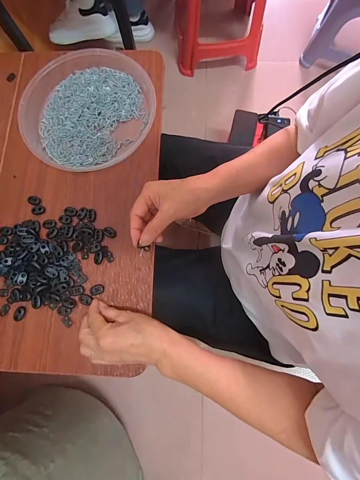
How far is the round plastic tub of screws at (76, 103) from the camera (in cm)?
45.9
